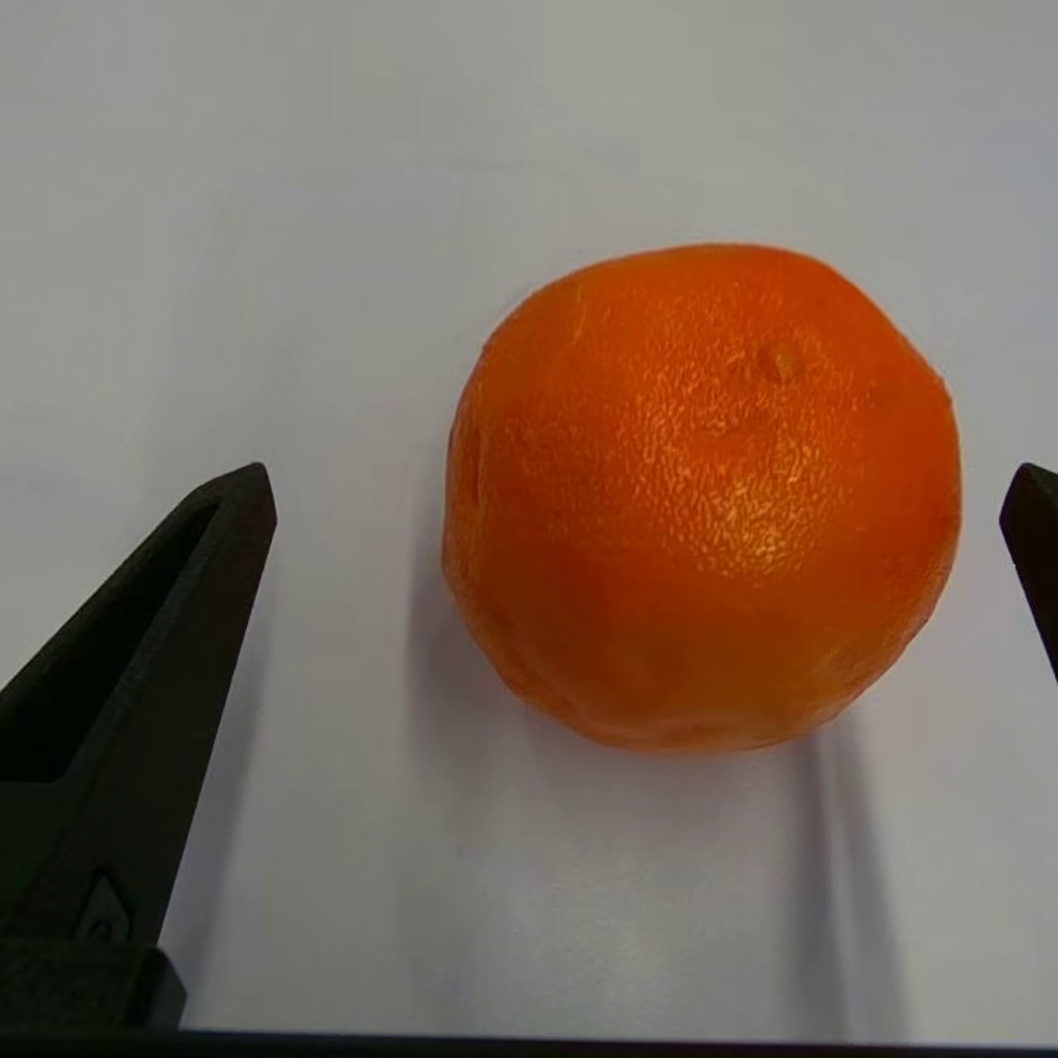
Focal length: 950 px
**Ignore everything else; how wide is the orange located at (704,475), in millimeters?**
70 mm

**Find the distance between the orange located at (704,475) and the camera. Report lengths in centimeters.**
11.5 cm

